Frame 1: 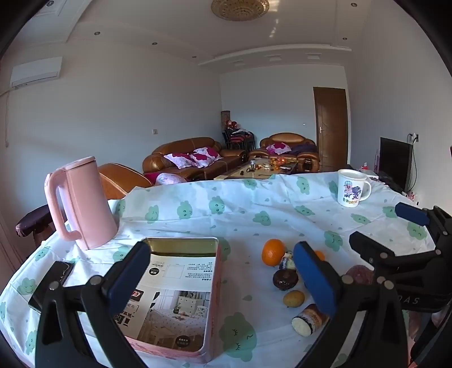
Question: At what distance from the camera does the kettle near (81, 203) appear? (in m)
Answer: Around 0.31 metres.

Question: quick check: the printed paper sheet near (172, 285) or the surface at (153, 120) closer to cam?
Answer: The printed paper sheet near (172, 285).

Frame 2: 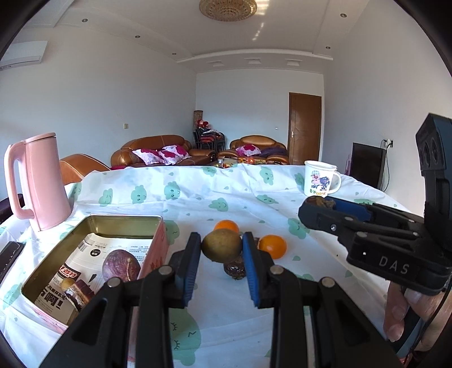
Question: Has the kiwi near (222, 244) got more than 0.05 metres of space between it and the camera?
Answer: Yes.

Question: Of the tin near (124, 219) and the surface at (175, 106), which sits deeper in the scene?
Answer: The surface at (175, 106).

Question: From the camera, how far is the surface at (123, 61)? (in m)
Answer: Around 1.99 metres.

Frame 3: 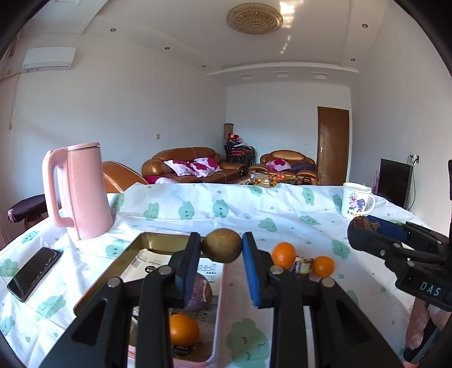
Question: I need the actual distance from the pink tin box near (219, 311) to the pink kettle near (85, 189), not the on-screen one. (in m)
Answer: Around 0.36 metres.

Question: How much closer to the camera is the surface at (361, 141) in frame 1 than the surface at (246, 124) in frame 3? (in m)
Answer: 1.80 metres.

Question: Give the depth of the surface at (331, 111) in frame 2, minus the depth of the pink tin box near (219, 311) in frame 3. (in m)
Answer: 2.95 metres.

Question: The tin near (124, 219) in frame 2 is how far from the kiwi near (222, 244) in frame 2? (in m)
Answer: Around 0.21 metres.

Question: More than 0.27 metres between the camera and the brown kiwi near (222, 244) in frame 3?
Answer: No.

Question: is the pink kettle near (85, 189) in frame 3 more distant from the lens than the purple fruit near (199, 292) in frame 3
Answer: Yes.

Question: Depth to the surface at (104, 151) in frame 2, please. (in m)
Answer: Around 2.20 metres.

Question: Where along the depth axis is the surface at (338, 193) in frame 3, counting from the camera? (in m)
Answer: Around 0.51 metres.

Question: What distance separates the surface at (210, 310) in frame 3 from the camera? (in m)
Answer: Around 0.18 metres.

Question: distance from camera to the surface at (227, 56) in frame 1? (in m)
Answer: Around 3.10 metres.

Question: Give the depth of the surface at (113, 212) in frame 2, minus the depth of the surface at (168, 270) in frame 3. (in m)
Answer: 0.26 metres.

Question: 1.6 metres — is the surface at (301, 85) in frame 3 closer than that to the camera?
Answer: No.

